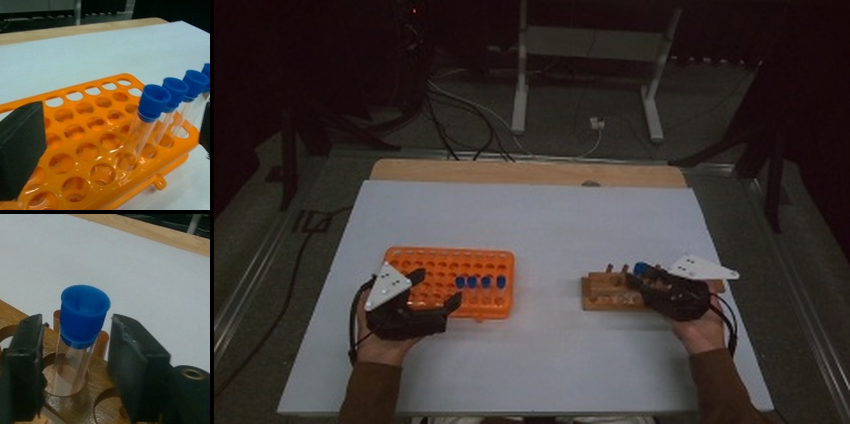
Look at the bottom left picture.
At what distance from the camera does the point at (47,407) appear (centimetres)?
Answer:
9.2 cm.
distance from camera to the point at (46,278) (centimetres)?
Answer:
29.0 cm.
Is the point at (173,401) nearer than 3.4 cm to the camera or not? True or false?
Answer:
False.
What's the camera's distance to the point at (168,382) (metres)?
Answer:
0.074 m.
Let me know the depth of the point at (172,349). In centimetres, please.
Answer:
23.7 cm.
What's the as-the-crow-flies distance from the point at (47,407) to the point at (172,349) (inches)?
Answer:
6.5 in.
